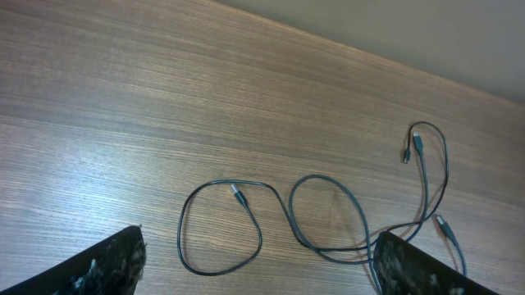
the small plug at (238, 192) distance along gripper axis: 219 millimeters
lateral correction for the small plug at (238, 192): Left
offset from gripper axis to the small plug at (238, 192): 32 millimeters to the left and 135 millimeters down
